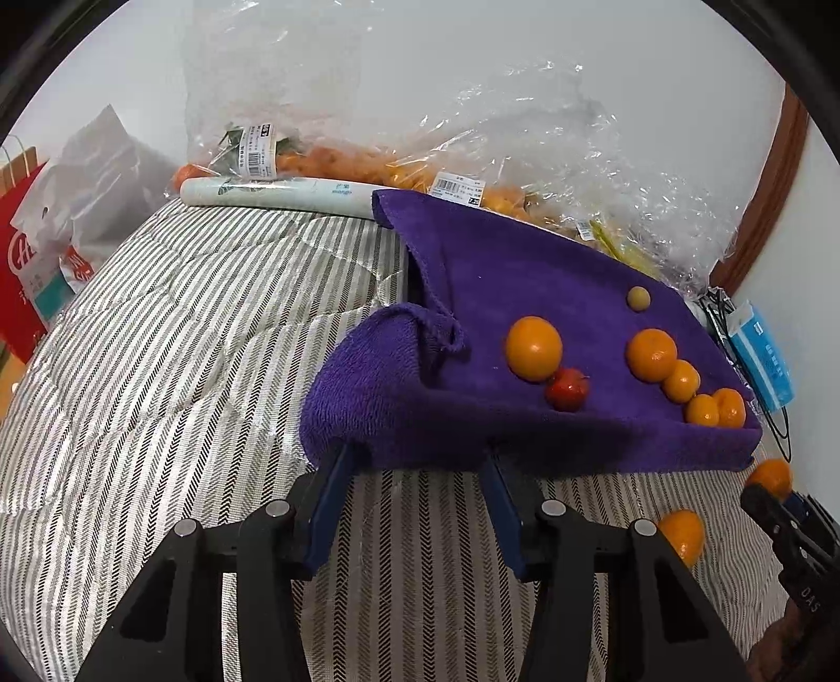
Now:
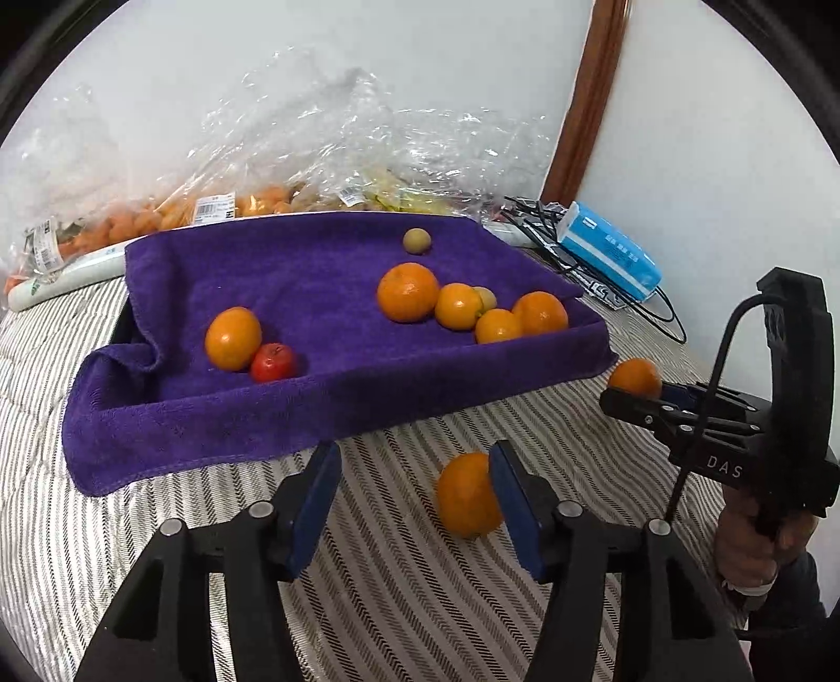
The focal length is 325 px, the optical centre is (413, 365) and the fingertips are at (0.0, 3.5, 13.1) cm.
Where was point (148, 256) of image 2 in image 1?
[412, 214]
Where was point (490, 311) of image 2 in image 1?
[702, 395]
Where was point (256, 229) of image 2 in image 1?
[514, 231]
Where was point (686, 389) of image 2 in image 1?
[802, 502]
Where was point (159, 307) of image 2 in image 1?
[439, 277]
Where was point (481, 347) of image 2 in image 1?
[699, 427]
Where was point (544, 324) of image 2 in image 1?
[732, 419]
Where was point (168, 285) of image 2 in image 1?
[441, 256]
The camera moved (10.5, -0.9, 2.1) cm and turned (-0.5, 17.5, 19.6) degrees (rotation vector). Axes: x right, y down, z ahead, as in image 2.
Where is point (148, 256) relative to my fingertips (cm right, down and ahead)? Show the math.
In image 1: (412, 214)
Lens distortion: too large to triangulate
Depth by eye ≈ 17.6 cm
Right of the camera ≈ -20.4 cm
Down from the camera ≈ -8.3 cm
Offset = (right, down, depth) - fingertips = (-20.4, -8.3, 17.6) - (0.0, 3.5, 13.1) = (-20.4, -11.8, 4.5) cm
Between the fingers? no
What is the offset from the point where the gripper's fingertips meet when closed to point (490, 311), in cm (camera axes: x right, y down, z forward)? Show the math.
In image 1: (702, 395)
Lens distortion: too large to triangulate
Depth by eye ≈ 21.0 cm
Right of the camera = (x - centre x) * depth / focal length = (490 - 413) * 21.0 / 325 = 5.0 cm
Down from the camera = (y - centre y) * depth / focal length = (311 - 365) * 21.0 / 325 = -3.5 cm
Offset = (right, down, depth) - fingertips = (5.0, -3.5, 21.0) - (0.0, 3.5, 13.1) = (5.0, -7.0, 7.9) cm
Between the fingers? no
